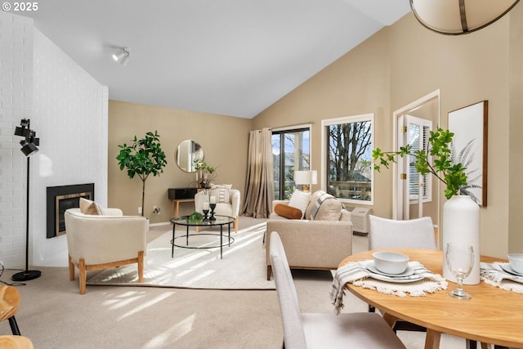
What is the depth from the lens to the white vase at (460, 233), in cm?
113.4
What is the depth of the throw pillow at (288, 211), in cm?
331.1
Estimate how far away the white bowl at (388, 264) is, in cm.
116.4
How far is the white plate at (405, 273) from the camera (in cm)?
119.6
